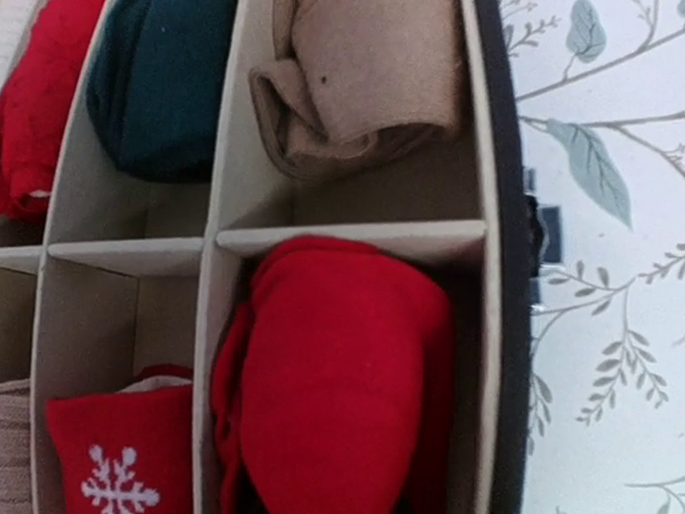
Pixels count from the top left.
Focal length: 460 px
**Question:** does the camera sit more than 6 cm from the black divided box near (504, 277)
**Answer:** Yes.

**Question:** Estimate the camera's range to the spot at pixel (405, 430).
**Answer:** 7.5 cm.

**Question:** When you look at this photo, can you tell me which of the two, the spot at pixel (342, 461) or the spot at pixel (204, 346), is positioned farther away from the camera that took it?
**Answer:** The spot at pixel (204, 346).

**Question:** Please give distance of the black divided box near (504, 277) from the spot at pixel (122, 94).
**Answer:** 12.0 cm.

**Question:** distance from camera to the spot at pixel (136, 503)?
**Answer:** 8.9 cm.

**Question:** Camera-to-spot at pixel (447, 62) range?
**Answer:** 9.3 cm.

